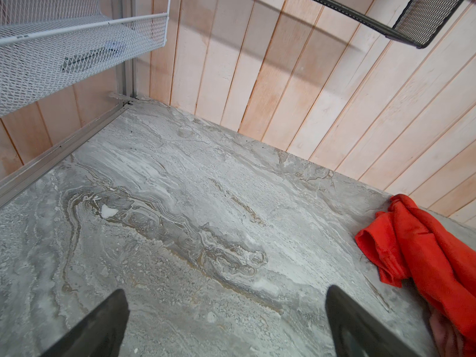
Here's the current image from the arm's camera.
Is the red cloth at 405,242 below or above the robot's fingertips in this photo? above
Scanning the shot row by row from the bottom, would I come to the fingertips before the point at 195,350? no
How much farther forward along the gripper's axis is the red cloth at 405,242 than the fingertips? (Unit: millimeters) roughly 189 mm
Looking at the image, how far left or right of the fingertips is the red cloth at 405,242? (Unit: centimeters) 29.8 cm to the right
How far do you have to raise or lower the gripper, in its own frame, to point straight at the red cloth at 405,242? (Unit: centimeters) 14.1 cm down
